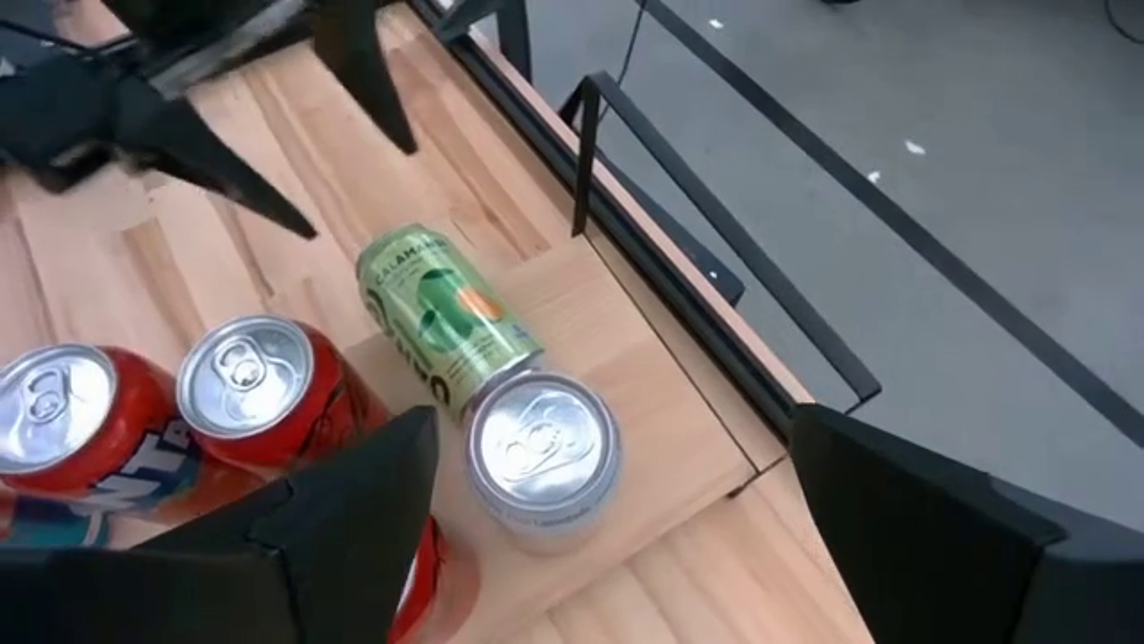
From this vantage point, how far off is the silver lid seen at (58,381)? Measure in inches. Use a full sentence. The distance between the lens and the silver lid seen at (58,381) is 9.2 inches.
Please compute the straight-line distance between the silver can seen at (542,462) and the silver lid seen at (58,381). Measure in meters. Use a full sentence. Between the silver can seen at (542,462) and the silver lid seen at (58,381), the distance is 0.200 meters.
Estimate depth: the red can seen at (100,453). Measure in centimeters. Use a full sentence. The camera sees the red can seen at (100,453) at a depth of 22.9 centimeters.
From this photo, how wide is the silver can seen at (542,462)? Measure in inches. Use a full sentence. From the image, the width of the silver can seen at (542,462) is estimated at 2.6 inches.
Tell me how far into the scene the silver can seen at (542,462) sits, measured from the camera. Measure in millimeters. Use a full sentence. Relative to the camera, the silver can seen at (542,462) sits at a depth of 224 millimeters.
